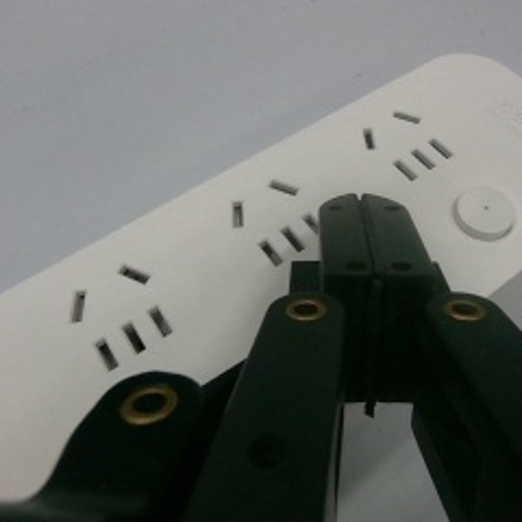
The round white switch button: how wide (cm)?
1.5

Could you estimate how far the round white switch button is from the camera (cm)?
11.5

